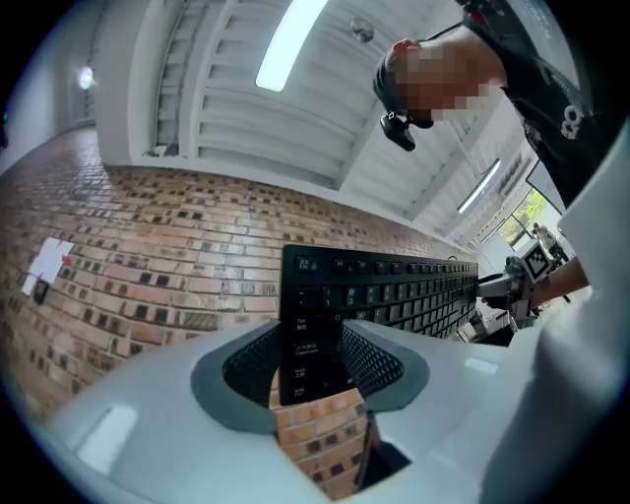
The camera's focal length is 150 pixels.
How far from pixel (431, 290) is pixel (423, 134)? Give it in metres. about 2.25 metres
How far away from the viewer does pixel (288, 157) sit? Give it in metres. about 1.35 metres
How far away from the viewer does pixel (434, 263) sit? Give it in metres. about 0.13 metres
